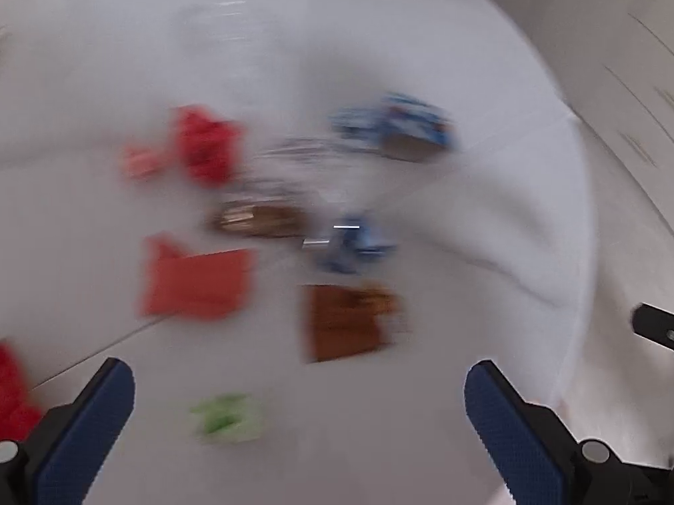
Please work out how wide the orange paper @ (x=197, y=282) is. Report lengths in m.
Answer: Maybe 0.043 m.
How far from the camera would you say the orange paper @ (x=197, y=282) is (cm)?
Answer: Its depth is about 26.0 cm.
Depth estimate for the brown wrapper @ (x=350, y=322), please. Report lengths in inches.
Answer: It's about 10.5 in away.
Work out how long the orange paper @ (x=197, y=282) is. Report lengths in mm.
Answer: 72 mm end to end.
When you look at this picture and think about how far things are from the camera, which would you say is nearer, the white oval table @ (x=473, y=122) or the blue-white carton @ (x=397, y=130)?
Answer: The blue-white carton is the nearer one.
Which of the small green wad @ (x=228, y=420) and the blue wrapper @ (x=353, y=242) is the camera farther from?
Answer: The blue wrapper, it's more distant.
